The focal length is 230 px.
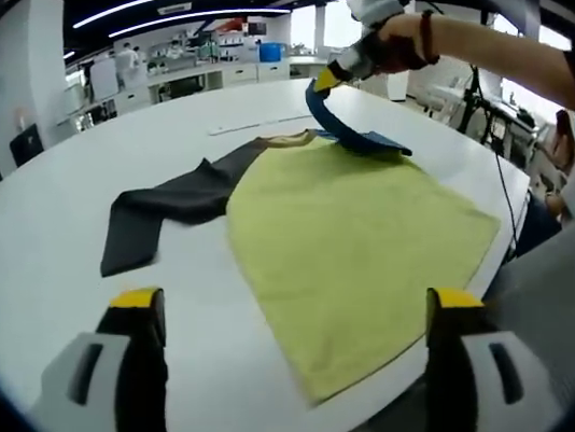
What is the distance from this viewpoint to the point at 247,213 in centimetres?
29.3

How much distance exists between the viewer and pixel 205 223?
0.285 metres

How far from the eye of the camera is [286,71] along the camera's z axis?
2286 millimetres

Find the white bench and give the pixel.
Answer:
(58, 223)

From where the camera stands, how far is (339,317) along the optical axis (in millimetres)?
191

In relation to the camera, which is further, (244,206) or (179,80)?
(179,80)

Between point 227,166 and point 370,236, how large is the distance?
0.855 feet

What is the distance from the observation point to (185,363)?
0.505 ft

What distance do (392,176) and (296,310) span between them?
11.26 inches

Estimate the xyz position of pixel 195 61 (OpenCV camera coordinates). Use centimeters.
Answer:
(-148.3, -237.8, 275.7)

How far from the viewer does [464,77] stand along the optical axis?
2.886 metres

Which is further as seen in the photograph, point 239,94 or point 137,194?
point 239,94

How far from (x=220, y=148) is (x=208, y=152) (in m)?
0.028

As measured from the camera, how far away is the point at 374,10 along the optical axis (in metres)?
0.180

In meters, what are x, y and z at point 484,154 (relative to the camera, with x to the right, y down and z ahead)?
(0.584, -0.167, 0.467)

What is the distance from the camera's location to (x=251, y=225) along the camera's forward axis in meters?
0.279

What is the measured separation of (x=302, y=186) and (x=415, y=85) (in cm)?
537.6

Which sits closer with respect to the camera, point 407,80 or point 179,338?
point 179,338
